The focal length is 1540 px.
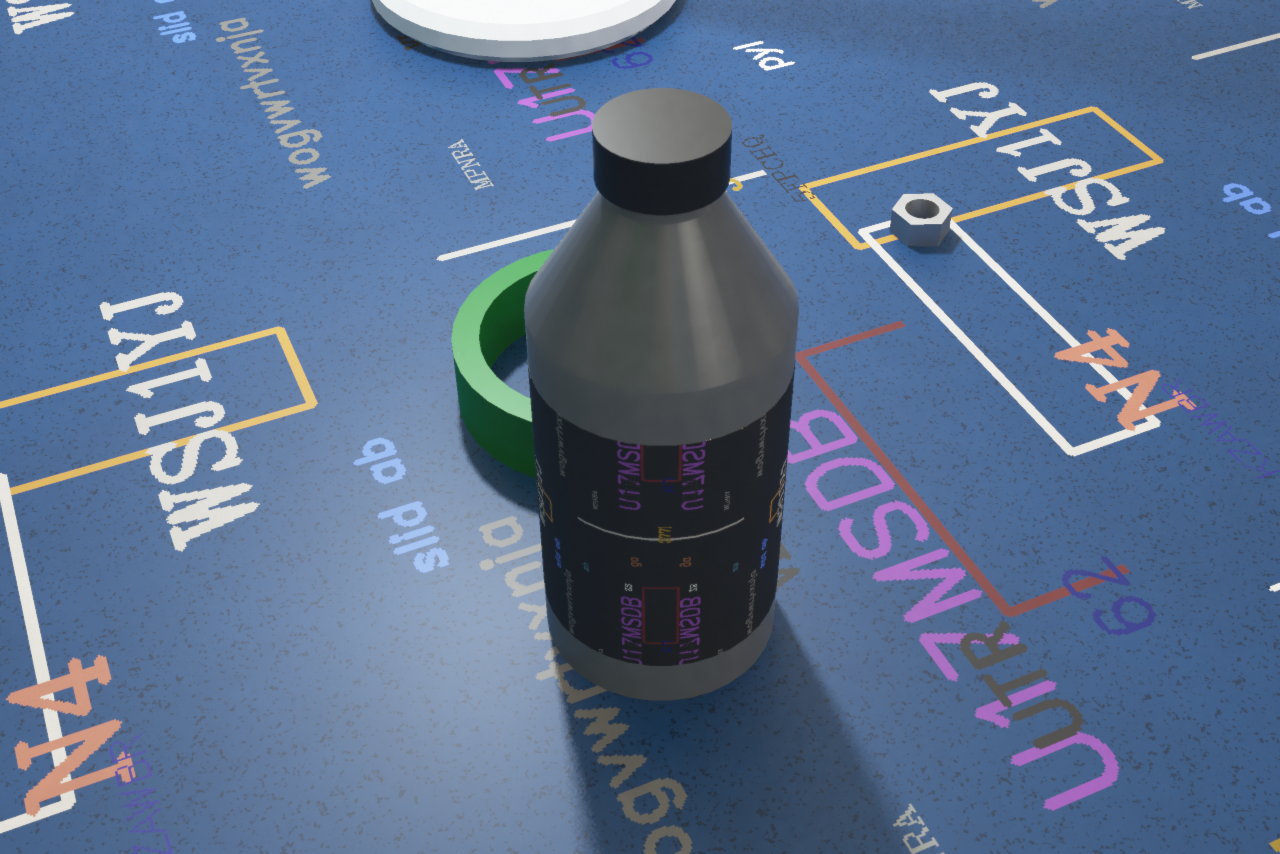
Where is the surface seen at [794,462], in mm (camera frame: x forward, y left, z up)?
(480, -48, -11)

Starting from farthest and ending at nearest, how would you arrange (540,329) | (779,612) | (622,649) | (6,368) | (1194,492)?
(6,368)
(1194,492)
(779,612)
(622,649)
(540,329)

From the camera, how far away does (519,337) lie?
525 millimetres

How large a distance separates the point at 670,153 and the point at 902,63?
368 mm

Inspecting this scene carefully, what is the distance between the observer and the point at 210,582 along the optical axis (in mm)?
445

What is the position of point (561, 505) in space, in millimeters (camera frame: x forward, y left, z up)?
(379, 19, -19)

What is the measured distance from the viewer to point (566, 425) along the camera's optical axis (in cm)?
35.6

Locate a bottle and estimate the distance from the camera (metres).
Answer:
[661,409], 0.341 metres

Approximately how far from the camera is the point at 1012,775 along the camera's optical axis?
39.5 cm

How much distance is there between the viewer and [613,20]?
0.66 m

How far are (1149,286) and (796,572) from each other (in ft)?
0.62

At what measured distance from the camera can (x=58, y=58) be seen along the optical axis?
0.67 metres

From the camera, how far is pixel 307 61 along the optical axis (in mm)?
663

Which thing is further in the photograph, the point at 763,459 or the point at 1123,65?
the point at 1123,65

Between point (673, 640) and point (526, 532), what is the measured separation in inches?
3.13

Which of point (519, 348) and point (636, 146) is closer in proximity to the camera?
point (636, 146)

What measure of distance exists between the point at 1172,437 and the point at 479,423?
8.62 inches

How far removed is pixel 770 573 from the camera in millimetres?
405
